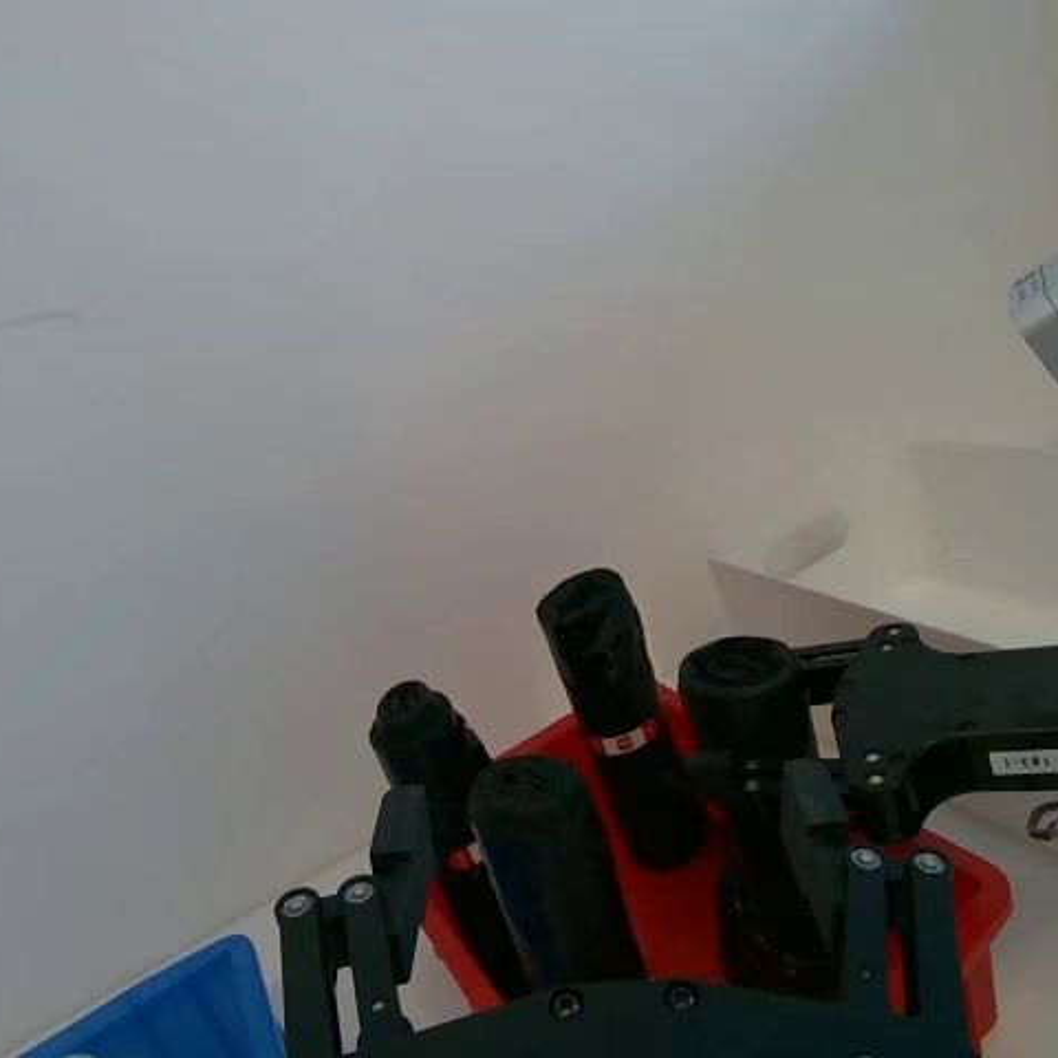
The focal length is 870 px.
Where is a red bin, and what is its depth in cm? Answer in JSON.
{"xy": [984, 900], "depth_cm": 30.6}
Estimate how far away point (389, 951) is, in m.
0.15
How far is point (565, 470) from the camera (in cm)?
56.7
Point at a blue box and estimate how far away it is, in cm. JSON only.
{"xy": [195, 1003], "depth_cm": 38.7}
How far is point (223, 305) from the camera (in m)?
0.45
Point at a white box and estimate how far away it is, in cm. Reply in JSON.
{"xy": [1008, 532], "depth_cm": 55.7}
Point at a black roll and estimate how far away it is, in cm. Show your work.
Pixel: (556, 871)
Edge pixels: (496, 896), (608, 856)
Apparent span = √((608 - 496)² + (896 - 856)²) = 119 px
Actual span ≈ 3.9 cm
Distance from the camera = focal length × actual span / apparent span = 870 × 3.9 / 119 = 28.5 cm
